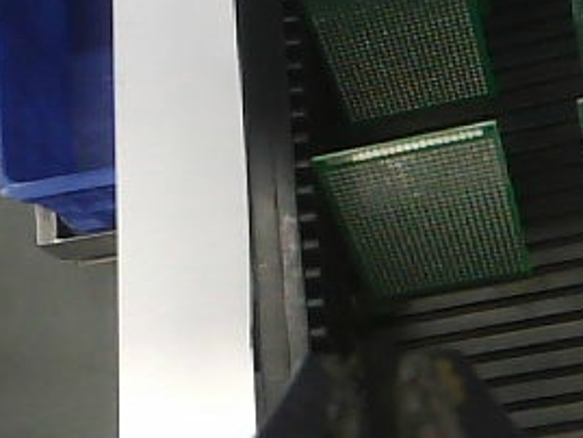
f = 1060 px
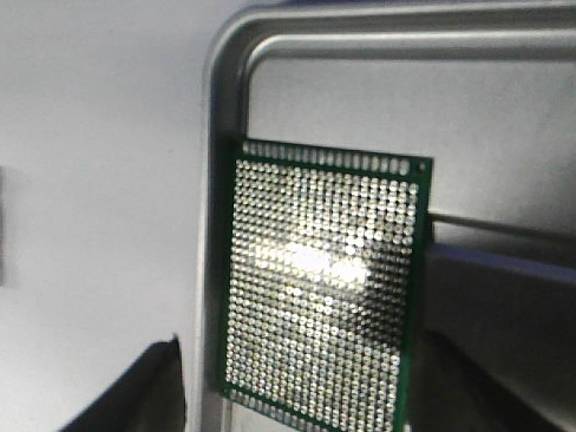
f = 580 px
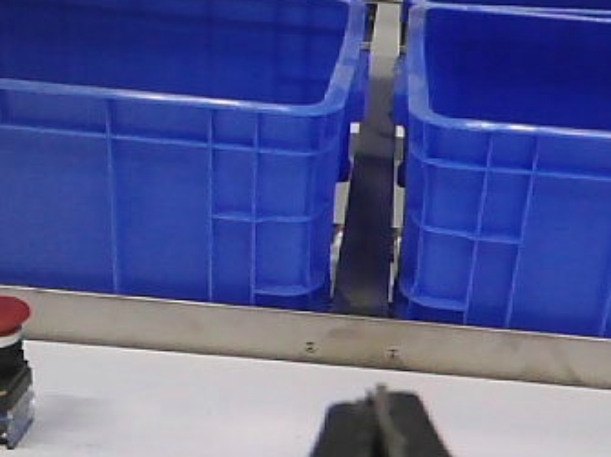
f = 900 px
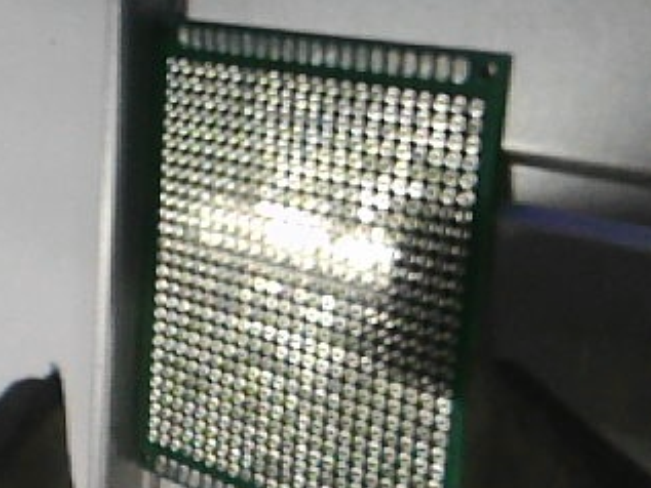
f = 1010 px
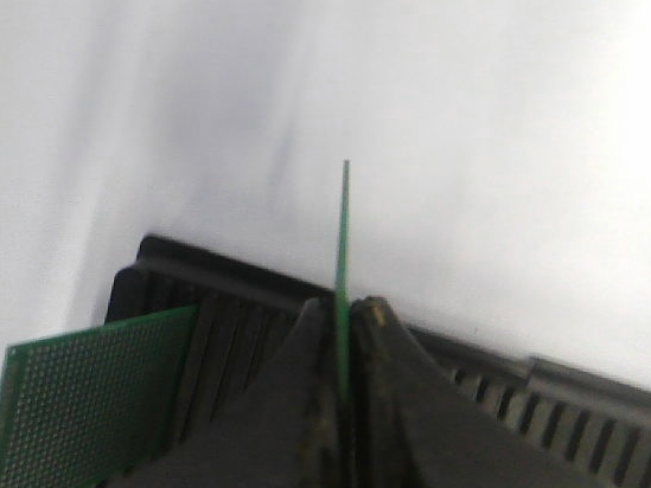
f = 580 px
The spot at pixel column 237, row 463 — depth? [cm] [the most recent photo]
6.4 centimeters

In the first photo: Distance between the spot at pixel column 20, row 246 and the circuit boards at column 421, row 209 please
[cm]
104.6 centimeters

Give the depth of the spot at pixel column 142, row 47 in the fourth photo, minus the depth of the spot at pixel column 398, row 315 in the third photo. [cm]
-45.3 centimeters

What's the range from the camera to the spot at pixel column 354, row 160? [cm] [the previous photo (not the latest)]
14.7 centimeters

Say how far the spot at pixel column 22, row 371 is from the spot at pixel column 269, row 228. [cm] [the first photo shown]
99.3 centimeters

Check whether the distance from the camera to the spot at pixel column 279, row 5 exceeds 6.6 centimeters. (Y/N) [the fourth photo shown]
Y

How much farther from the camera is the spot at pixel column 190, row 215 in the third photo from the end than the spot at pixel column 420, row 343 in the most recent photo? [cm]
35.3 centimeters

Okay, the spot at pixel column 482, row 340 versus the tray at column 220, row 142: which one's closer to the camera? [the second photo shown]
the spot at pixel column 482, row 340

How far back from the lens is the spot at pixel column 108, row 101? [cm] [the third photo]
55.7 centimeters

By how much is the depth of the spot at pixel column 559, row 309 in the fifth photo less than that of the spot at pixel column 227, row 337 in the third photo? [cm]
36.7 centimeters

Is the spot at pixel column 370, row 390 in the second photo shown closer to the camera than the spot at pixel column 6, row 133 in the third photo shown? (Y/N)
Y

